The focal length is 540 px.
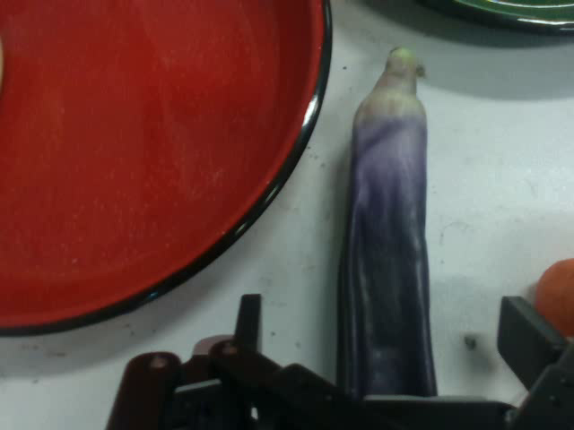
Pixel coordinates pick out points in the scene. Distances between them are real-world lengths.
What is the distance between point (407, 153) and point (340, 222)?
51 millimetres

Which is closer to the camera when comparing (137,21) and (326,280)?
(326,280)

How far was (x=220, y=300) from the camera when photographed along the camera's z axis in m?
0.228

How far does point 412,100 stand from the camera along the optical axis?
0.661 ft

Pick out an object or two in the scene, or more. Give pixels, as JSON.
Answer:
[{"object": "eggplant", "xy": [389, 232]}]

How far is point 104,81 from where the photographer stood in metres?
0.261

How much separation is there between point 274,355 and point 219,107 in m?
0.114

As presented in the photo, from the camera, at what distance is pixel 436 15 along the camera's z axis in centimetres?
25.1

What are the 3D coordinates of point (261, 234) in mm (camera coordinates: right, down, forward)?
(-11, 9, 233)

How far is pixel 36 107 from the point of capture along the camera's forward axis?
0.262 m

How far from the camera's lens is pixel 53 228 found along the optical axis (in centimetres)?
24.3

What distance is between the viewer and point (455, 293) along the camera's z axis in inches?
8.53

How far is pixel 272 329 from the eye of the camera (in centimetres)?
22.2

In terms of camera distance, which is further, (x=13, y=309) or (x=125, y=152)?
(x=125, y=152)

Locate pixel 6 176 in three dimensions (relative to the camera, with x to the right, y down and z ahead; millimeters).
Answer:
(-130, -17, 253)

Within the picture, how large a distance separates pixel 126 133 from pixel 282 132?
0.252 ft

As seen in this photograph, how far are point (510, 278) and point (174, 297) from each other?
0.137 meters
